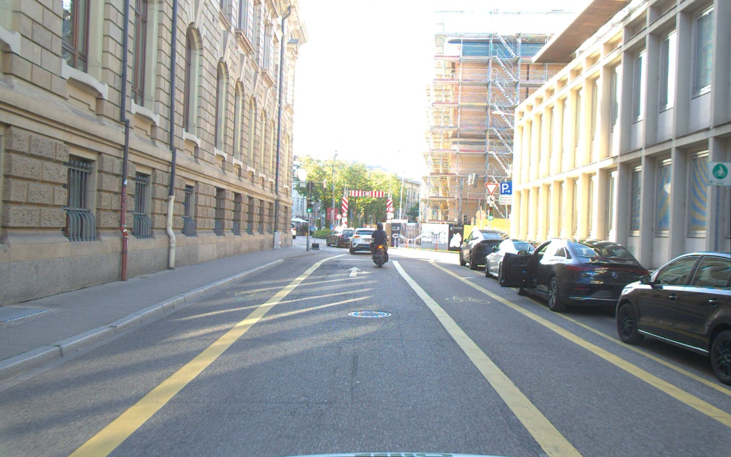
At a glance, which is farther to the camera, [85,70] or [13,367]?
[85,70]

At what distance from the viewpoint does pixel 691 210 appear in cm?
1724

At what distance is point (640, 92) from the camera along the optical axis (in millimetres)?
21261

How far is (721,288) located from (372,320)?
16.9ft

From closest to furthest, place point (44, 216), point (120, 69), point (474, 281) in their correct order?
point (44, 216) → point (120, 69) → point (474, 281)

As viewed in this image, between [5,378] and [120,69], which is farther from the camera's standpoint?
[120,69]

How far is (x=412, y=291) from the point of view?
49.5ft

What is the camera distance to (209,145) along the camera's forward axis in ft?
74.0

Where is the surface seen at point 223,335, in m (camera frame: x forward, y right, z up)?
(8.84, -2.13, -1.52)

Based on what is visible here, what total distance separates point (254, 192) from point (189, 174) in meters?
11.4

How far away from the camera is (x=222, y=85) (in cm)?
2538

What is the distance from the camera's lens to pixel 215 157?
77.0 ft

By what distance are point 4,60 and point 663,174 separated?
17.7 meters

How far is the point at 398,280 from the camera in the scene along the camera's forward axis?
18.5 m

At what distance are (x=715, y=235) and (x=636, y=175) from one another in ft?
19.4

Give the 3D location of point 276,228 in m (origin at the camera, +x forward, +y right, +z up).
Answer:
(39.23, -6.03, -0.23)

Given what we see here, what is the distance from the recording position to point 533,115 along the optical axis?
109 ft

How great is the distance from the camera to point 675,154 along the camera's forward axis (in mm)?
17555

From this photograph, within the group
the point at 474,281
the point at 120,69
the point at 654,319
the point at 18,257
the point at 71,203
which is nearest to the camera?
the point at 654,319

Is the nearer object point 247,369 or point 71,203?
point 247,369

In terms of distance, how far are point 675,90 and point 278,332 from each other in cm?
1427

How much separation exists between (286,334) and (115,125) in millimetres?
7792

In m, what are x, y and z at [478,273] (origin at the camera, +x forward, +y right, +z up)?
(23.02, 4.01, -1.73)
